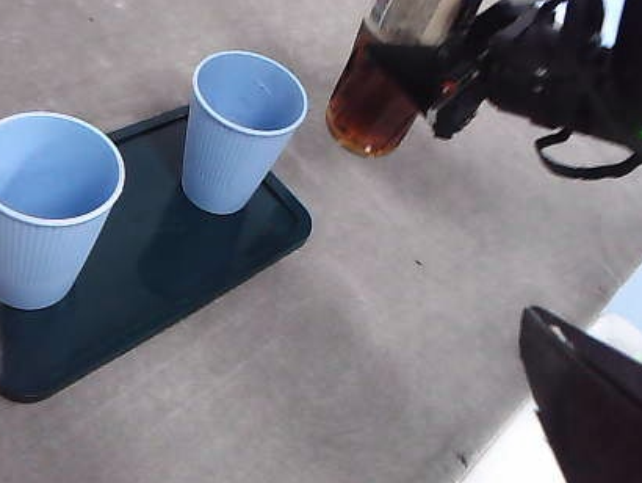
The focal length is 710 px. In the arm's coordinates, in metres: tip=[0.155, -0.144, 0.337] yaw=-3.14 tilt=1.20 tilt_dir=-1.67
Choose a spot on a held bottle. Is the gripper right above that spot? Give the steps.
Held bottle: pixel (407, 35)
Spot straight below the gripper: below the picture
Error right in the picture ≈ 0.148 m
Error up in the picture ≈ 0.375 m
Picture right, in the arm's axes = (cos(yaw), sin(yaw)) = (cos(-3.14), sin(-3.14)) = (-1.000, -0.002)
Picture up, in the arm's axes = (-sin(yaw), cos(yaw)) = (0.002, -1.000)
Move = error right × picture right + error up × picture up = 0.148 × (-1.000, -0.002) + 0.375 × (0.002, -1.000) = (-0.147, -0.375) m
New position = tip + move = (0.155, -0.144) + (-0.147, -0.375) = (0.008, -0.519) m
Length of the move = √((-0.147)² + (-0.375)²) = 0.403 m
Lined up (within 0.02 m)? 0.403 ≥ 0.02, so no
